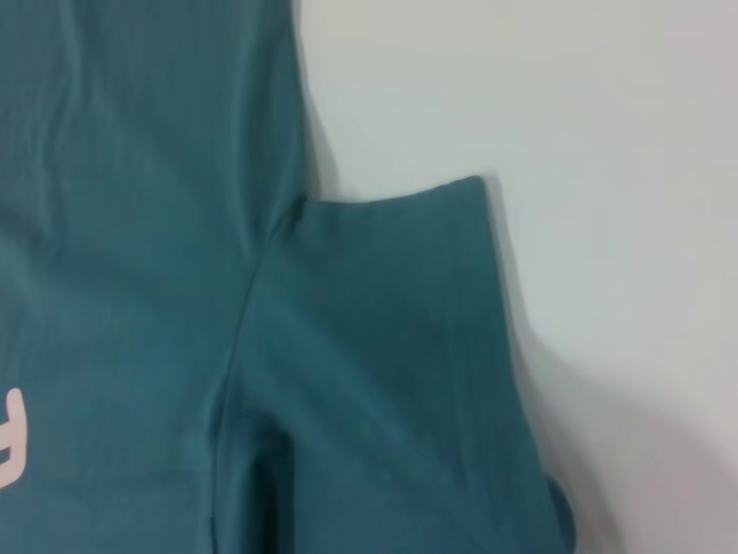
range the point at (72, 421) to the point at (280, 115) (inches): 7
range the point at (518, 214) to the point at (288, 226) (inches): 4
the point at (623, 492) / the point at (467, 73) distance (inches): 7
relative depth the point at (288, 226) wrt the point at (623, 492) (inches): 3
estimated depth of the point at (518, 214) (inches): 10
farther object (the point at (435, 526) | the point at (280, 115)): point at (280, 115)
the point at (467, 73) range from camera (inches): 11
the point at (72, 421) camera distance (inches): 13
